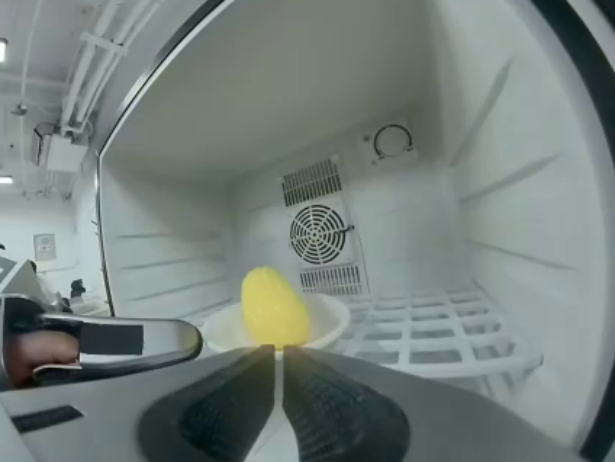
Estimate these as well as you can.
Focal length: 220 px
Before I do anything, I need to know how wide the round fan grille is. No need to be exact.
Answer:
3 inches
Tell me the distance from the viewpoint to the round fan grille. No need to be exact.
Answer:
11 inches
